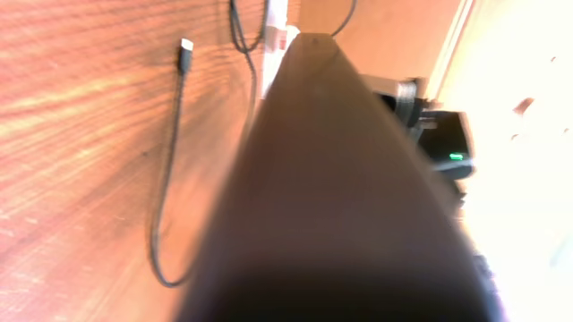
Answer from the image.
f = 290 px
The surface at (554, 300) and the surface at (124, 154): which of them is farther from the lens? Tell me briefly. The surface at (554, 300), by depth.
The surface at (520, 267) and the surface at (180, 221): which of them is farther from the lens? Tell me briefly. The surface at (520, 267), by depth.
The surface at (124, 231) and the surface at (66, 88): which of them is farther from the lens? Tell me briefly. The surface at (124, 231), by depth.
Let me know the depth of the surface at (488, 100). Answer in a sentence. It's 84.2 centimetres away.
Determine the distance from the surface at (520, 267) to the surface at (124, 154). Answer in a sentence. They're about 139.2 centimetres apart.
